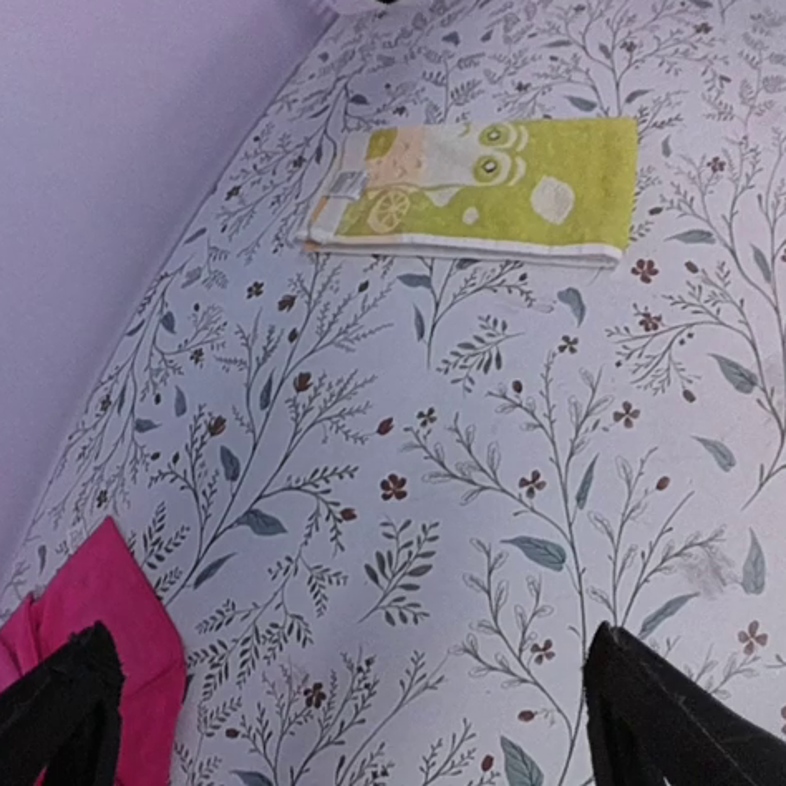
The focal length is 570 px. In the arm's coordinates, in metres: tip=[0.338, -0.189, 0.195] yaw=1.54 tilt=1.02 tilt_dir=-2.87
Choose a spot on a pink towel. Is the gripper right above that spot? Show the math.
Pink towel: at (100, 586)
Spot straight below the gripper: (526, 658)
Offset right in the image ≈ -0.307 m
Offset up in the image ≈ 0.048 m
Image right, in the arm's axes = (cos(yaw), sin(yaw)) = (cos(1.54), sin(1.54)) = (0.031, 1.000)
Image up, in the arm's axes = (-sin(yaw), cos(yaw)) = (-1.000, 0.031)
Move = offset right · image right + offset up · image up = -0.307 · (0.031, 1.000) + 0.048 · (-1.000, 0.031) = (-0.058, -0.306) m
Goal = tip + move = (0.338, -0.189) + (-0.058, -0.306) = (0.280, -0.495) m
Distance to move = √((-0.058)² + (-0.306)²) = 0.311 m
Lined up (within 0.02 m)? 0.311 ≥ 0.02, so no
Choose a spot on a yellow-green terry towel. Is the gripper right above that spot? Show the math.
Yellow-green terry towel: at (531, 189)
Spot straight below the gripper: (526, 658)
Offset right in the image ≈ 0.046 m
Offset up in the image ≈ 0.277 m
Image right, in the arm's axes = (cos(yaw), sin(yaw)) = (cos(1.54), sin(1.54)) = (0.031, 1.000)
Image up, in the arm's axes = (-sin(yaw), cos(yaw)) = (-1.000, 0.031)
Move = offset right · image right + offset up · image up = 0.046 · (0.031, 1.000) + 0.277 · (-1.000, 0.031) = (-0.276, 0.055) m
Goal = tip + move = (0.338, -0.189) + (-0.276, 0.055) = (0.062, -0.134) m
Distance to move = √((-0.276)² + 0.055²) = 0.281 m
Lined up (within 0.02 m)? 0.281 ≥ 0.02, so no
